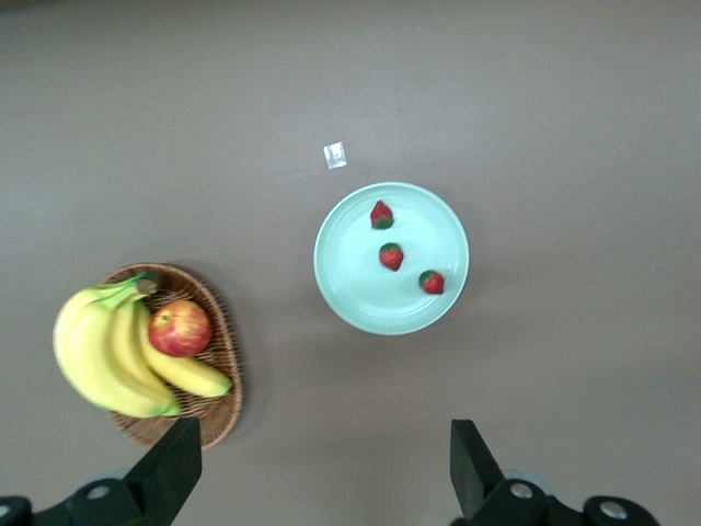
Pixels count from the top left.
Starting from the centre of the picture, which direction leads away from the wicker basket at 217,413, right or left?
Right
If the robot shifts sideways to the camera's left, does it go toward or away from the wicker basket at 217,413?
Toward
